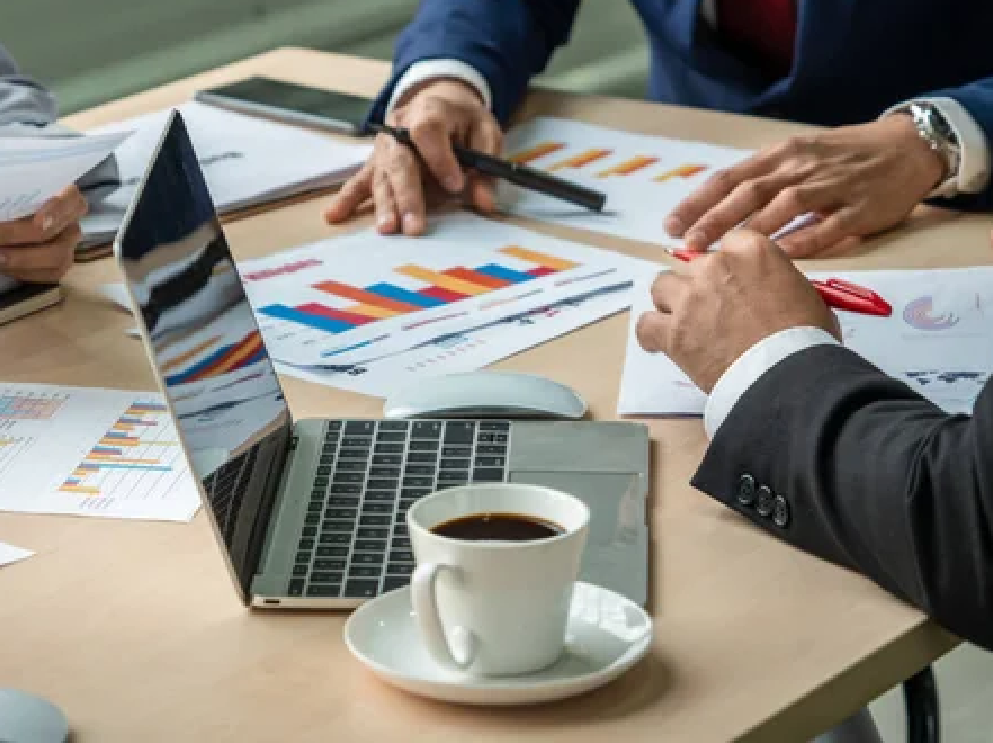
### Quick one: depth of the open laptop?
1.47 m.

### Measure the white saucer for me, longest side.
0.13 m.

### how big is the black pen at (507, 172) lengthwise
0.17 m.

### How wide does the hand have to open to take the black pen at (507, 172)?
0.01 m.

### What is the longest dimension of the open laptop?
0.31 m.

### I'd like the real length of the red pen at (829, 291), please.
0.13 m.

### So how far away from us is the white saucer in this picture?
1.27 m.

